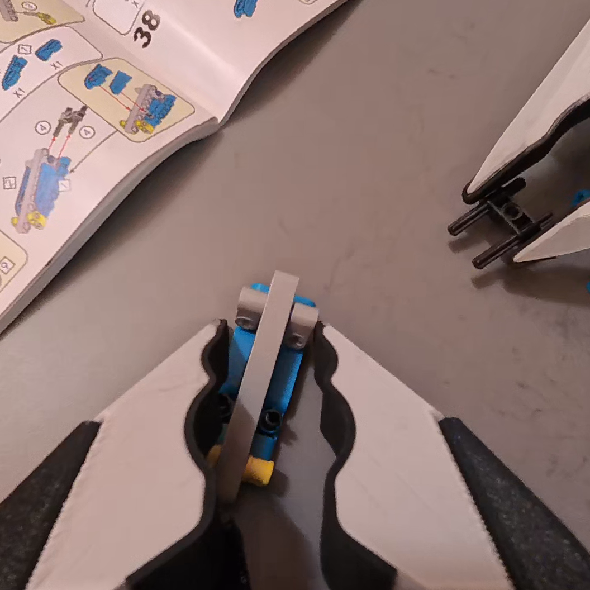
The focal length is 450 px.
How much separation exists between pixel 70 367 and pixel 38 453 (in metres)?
0.03

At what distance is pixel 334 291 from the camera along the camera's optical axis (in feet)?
0.55

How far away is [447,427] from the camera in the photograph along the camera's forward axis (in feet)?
0.29

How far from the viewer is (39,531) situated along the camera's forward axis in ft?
0.21

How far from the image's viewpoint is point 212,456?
126 mm

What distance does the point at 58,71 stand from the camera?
16.7cm

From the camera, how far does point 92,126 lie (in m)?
0.16

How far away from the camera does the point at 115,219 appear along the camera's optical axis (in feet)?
0.54

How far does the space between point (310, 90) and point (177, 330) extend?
0.12 meters

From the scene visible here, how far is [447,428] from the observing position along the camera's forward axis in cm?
9.0

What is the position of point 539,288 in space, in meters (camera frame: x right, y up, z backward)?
(0.096, 0.000, -0.184)

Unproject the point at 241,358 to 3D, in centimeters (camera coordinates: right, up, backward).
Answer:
(-1.7, -2.1, -14.1)

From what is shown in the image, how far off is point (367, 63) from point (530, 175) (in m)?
0.08

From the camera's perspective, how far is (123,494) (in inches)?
2.80

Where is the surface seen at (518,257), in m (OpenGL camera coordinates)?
(0.078, 0.011, -0.165)
